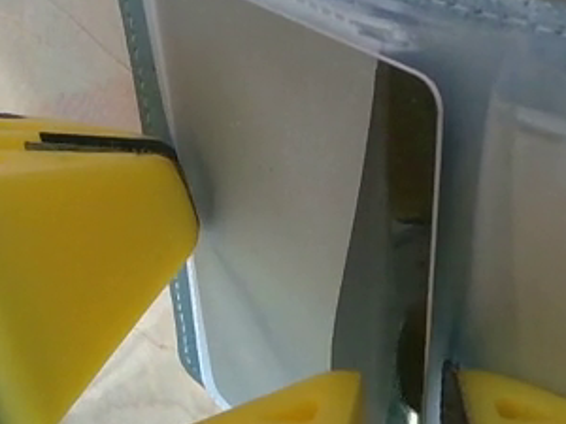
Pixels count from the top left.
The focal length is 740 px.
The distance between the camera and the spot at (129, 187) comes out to 10.7 centimeters.
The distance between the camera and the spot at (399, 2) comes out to 7.6 centimeters.
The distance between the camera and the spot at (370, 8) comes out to 7.9 centimeters.
